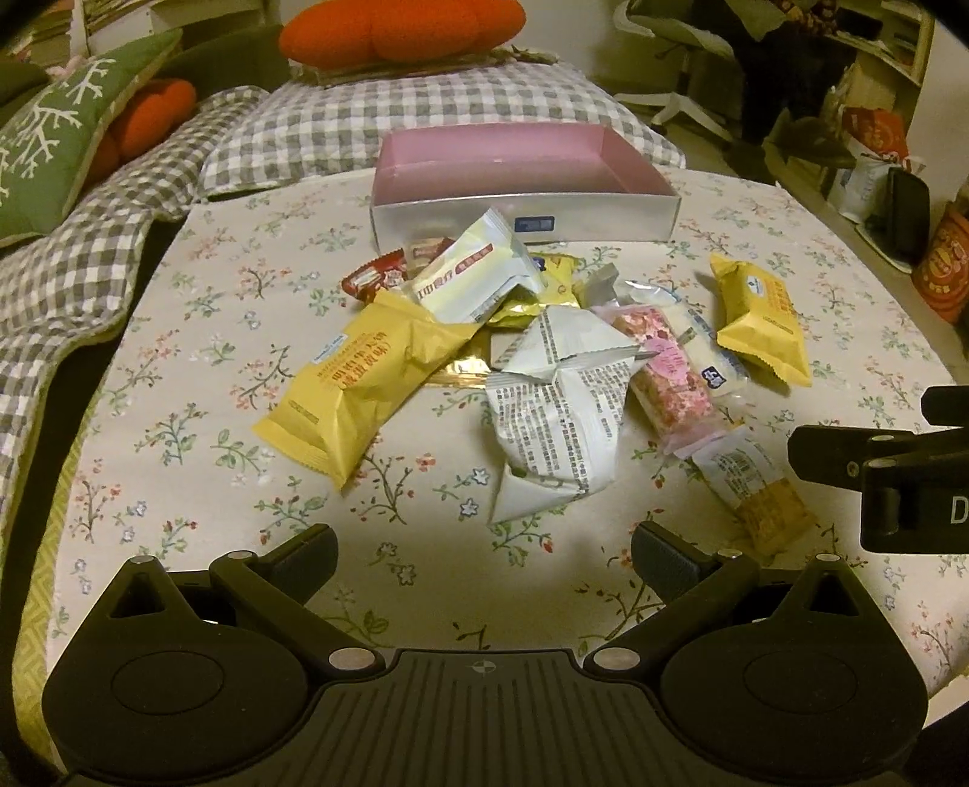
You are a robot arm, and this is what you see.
how wide would u say the white printed packet near (556, 400) is
(A) 5.6 cm
(B) 19.2 cm
(C) 8.4 cm
(D) 12.7 cm
Answer: A
Which one is closer to the lens, the green cushion near (264, 66) or the white printed packet near (556, 400), in this image?
(A) the white printed packet
(B) the green cushion
Answer: A
So how far away from us is the large yellow packet near (341, 397) in this picture?
(A) 9.9 cm
(B) 85.1 cm
(C) 41.5 cm
(D) 20.3 cm
Answer: D
